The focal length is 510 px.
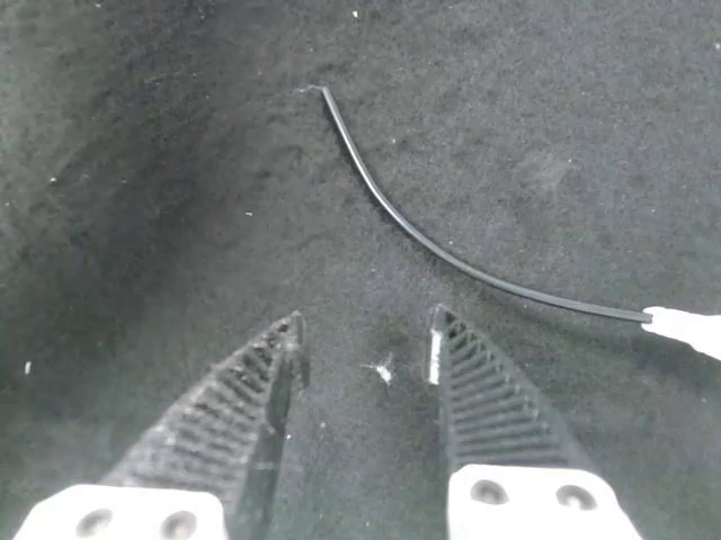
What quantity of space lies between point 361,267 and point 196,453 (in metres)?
0.085

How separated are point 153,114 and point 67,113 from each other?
0.086 ft

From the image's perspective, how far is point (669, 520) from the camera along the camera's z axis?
15.7 cm

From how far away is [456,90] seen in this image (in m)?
0.168

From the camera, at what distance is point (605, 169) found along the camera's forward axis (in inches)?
6.64

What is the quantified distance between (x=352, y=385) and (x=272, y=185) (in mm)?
67

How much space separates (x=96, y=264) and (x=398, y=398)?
10.0 centimetres

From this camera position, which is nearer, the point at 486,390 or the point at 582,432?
the point at 486,390

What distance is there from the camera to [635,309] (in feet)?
0.537

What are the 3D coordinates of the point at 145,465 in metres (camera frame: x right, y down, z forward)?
(-0.033, 0.033, 0.082)

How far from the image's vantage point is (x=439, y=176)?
0.165m

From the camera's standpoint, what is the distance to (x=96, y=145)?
0.159m

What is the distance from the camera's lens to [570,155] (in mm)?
168

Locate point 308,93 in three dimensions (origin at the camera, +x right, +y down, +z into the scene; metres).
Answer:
(-0.015, -0.054, 0.165)

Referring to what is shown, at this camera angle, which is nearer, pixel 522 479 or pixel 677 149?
pixel 522 479

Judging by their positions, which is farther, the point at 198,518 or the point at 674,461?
the point at 674,461

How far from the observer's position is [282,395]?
0.350 feet

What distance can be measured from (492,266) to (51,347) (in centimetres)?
13.6

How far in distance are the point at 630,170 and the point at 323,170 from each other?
0.101 metres

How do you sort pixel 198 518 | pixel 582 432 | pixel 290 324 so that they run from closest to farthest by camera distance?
pixel 198 518 → pixel 290 324 → pixel 582 432

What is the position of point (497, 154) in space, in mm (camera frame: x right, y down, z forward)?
(47, -35, 167)

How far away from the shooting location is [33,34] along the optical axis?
0.160 meters

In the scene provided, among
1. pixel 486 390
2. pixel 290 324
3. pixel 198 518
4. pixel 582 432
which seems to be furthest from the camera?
pixel 582 432
